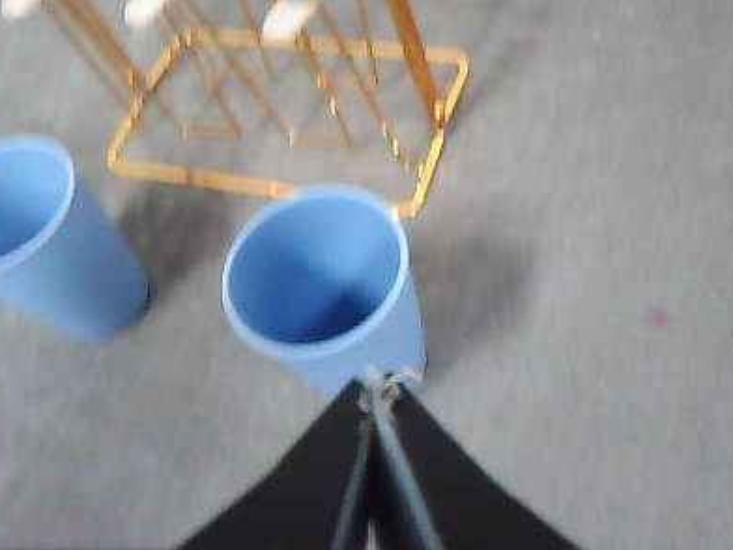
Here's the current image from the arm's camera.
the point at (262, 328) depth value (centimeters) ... 39.3
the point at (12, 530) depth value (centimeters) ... 45.6
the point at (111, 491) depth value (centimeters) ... 45.4
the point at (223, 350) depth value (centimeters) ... 48.1
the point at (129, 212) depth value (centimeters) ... 55.1
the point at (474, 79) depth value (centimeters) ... 53.0
